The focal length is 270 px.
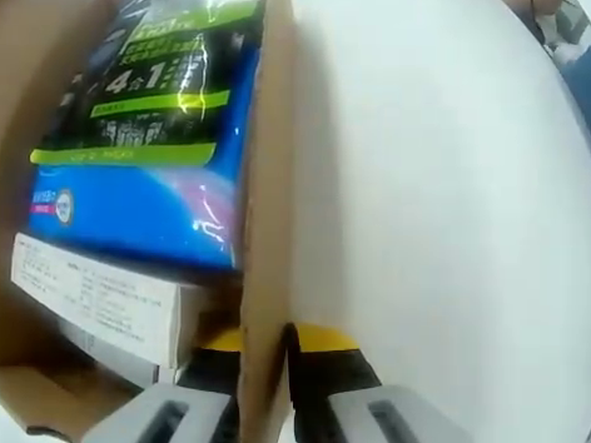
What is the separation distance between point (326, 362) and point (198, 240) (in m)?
0.06

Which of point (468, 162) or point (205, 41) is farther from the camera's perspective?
point (468, 162)

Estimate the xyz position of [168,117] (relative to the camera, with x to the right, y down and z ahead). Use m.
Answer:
(-0.049, -0.041, 0.089)

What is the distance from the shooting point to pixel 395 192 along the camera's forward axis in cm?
13.1

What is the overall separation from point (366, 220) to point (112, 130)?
12.7 cm

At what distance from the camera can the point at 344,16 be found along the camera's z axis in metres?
0.17

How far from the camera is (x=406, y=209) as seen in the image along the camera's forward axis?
128 millimetres

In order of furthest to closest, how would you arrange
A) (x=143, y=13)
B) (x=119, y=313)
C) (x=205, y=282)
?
(x=143, y=13), (x=205, y=282), (x=119, y=313)

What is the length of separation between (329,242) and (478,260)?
0.281 feet

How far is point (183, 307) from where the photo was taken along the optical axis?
2.85 inches

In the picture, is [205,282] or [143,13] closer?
[205,282]

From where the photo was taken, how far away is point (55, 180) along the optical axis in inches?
3.51

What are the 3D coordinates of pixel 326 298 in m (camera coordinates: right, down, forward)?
(0.015, 0.037, 0.123)

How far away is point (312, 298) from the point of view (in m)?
0.12

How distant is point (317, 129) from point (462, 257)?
107 mm

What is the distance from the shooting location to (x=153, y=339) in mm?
66

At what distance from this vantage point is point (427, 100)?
0.463 ft

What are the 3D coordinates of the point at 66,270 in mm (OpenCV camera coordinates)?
(-89, 21, 74)

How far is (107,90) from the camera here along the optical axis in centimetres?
9.6

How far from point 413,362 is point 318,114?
0.15 m

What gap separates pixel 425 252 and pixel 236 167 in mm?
100

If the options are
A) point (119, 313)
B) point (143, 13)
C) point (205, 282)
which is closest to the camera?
point (119, 313)
